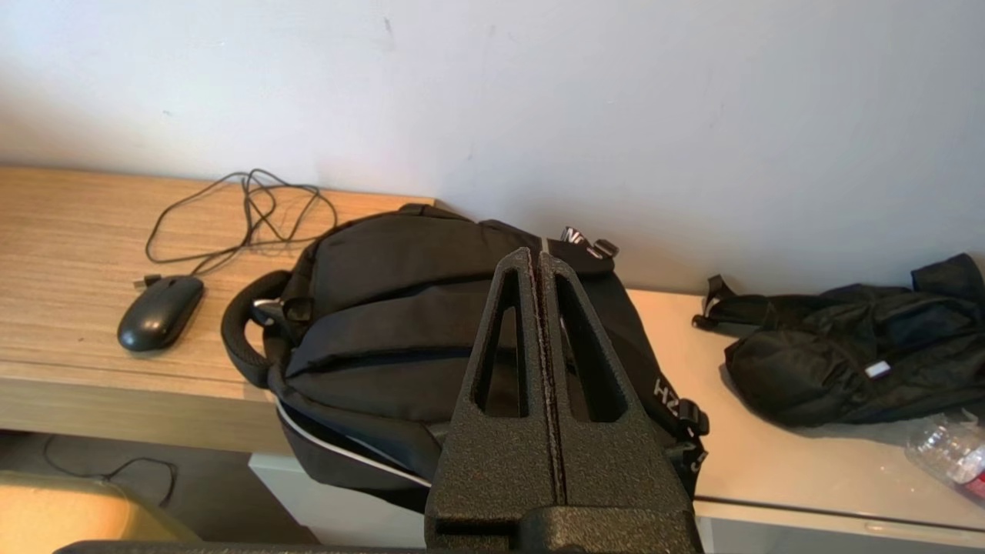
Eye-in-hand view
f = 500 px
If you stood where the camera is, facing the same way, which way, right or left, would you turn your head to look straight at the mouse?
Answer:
left
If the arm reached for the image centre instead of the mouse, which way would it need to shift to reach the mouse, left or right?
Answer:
left
